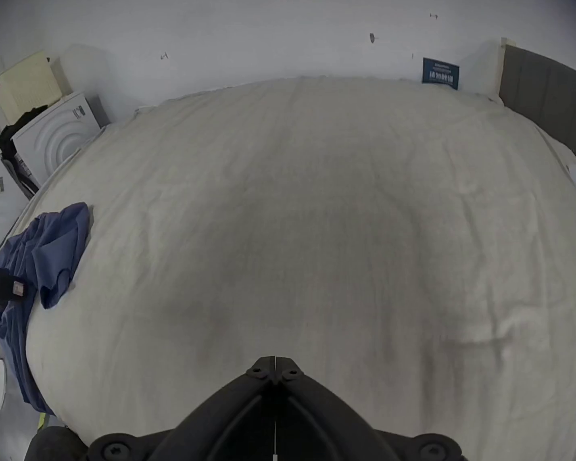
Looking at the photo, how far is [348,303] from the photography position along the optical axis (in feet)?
0.51

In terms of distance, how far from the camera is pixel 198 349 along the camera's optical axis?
0.14 meters

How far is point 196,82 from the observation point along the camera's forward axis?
961 millimetres

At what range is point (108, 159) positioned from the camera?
1.589 ft

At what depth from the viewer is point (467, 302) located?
0.14 metres

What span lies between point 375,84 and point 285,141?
52.2 centimetres

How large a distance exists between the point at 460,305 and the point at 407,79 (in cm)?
101.5

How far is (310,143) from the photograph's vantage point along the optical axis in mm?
317

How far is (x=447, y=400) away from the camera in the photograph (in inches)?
3.82

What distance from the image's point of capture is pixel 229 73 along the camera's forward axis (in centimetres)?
91.4

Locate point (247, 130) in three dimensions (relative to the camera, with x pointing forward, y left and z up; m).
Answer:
(0.389, 0.070, 0.183)

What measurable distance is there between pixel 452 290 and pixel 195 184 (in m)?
0.31

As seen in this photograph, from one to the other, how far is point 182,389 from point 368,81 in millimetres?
907

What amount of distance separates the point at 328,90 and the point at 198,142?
1.257 feet

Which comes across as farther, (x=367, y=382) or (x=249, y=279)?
(x=249, y=279)

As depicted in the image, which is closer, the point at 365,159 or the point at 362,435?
the point at 362,435

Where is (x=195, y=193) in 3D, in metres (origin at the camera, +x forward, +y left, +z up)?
(0.273, 0.116, 0.049)

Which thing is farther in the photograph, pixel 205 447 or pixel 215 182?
pixel 215 182

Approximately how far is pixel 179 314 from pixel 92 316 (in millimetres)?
119

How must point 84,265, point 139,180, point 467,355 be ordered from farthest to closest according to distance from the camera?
point 139,180 → point 84,265 → point 467,355

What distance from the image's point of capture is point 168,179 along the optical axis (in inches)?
12.42

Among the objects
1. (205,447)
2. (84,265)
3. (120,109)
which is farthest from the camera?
(120,109)

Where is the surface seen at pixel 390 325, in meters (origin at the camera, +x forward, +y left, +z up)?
(0.140, -0.072, -0.063)
